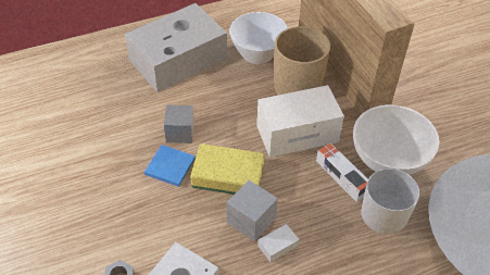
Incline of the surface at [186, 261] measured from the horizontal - 0 degrees
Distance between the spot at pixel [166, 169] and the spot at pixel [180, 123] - 8 cm
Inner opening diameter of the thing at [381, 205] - 7 cm
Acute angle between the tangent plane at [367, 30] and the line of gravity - 0 degrees
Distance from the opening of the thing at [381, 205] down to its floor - 6 cm
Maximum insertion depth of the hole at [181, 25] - 1 cm
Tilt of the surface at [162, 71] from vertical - 0 degrees
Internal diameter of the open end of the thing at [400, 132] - 12 cm
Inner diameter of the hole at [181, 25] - 3 cm
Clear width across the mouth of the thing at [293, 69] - 8 cm
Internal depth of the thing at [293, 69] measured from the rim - 10 cm
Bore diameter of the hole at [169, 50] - 2 cm
